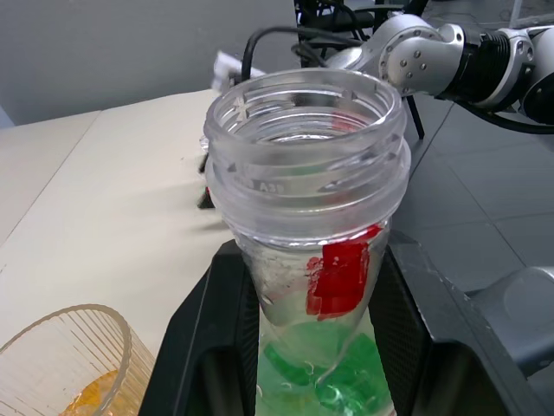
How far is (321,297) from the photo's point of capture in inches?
2.70

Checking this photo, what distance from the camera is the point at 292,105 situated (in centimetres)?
7.5

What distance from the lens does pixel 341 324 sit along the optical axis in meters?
0.075

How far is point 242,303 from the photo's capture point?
2.52 inches

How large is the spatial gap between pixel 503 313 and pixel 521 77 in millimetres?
233

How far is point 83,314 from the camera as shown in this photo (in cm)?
16.7

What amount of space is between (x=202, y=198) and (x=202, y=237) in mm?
60

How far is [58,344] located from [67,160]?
1.380ft

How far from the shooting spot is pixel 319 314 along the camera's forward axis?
72 millimetres

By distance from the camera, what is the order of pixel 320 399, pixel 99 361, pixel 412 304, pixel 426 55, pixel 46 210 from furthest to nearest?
pixel 46 210
pixel 426 55
pixel 99 361
pixel 320 399
pixel 412 304

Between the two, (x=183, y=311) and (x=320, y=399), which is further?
(x=320, y=399)

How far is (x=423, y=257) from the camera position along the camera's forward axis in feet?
0.227

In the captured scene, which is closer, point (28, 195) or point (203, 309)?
point (203, 309)

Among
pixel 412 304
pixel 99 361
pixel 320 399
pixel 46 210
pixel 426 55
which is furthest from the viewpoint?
pixel 46 210

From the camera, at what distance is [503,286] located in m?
0.376

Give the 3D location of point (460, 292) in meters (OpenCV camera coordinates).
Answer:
(0.033, 0.016, 0.062)

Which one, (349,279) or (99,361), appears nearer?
(349,279)

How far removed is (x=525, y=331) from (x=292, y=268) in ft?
1.219

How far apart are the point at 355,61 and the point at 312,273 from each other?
0.269 m

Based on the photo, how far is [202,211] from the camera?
35.6cm

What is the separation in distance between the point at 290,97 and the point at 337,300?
0.143 ft

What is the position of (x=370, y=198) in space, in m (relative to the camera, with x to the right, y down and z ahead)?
(0.016, -0.001, 0.058)

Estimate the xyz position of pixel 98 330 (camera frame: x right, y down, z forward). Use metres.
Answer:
(-0.089, 0.063, 0.171)
